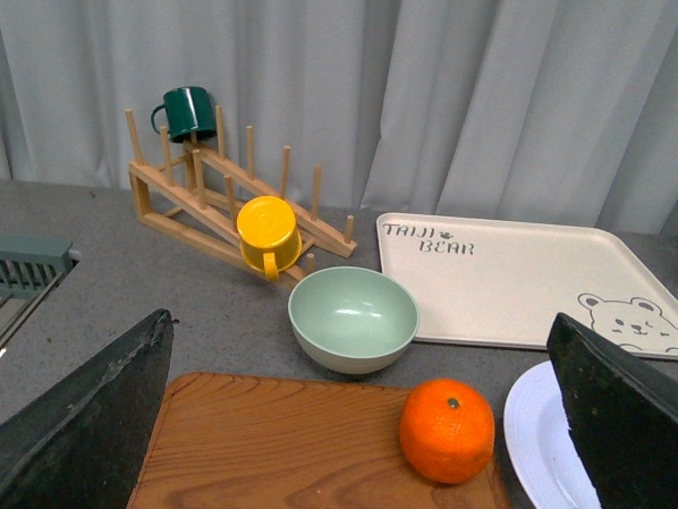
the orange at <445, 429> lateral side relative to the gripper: Right
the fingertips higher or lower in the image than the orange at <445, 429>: Higher
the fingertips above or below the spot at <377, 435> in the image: Above
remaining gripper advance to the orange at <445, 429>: 5.7in
